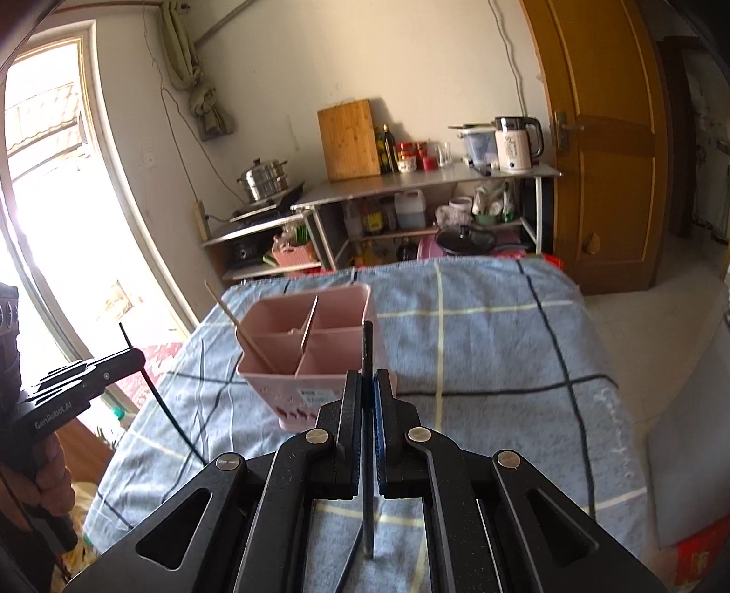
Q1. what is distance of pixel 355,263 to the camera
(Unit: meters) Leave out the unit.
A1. 1.603

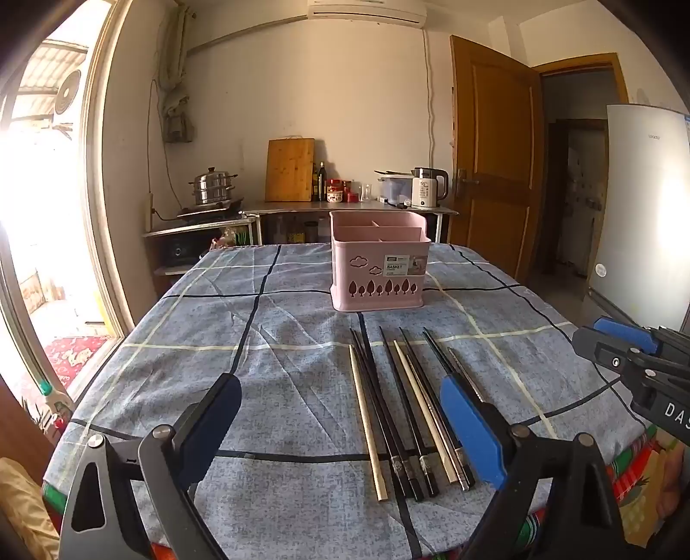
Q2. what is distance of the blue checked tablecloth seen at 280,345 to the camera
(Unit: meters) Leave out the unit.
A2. 0.327

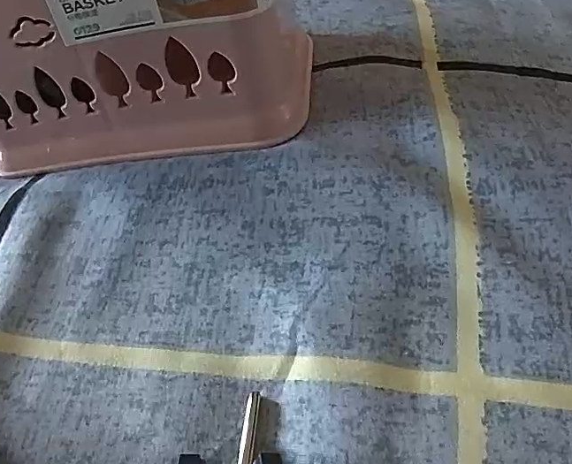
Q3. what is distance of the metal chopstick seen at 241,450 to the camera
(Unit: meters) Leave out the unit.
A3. 0.123

